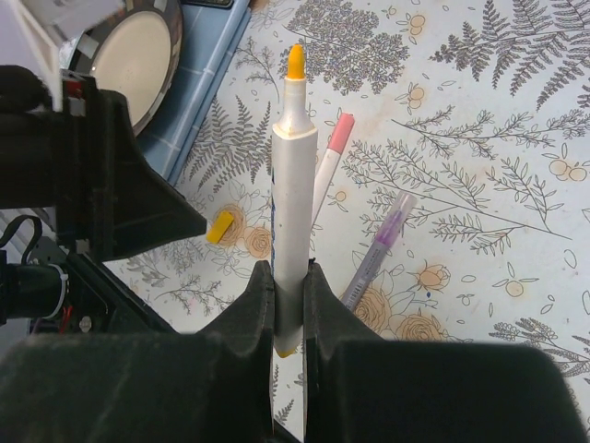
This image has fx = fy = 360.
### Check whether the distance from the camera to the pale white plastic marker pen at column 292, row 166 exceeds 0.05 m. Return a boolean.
true

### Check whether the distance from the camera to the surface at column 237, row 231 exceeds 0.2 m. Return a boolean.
true

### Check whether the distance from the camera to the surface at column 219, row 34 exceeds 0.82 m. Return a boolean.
false

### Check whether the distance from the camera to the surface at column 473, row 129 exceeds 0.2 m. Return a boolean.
true

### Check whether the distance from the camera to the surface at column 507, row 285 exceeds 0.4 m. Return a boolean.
false

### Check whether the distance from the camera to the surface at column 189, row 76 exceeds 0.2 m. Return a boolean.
true

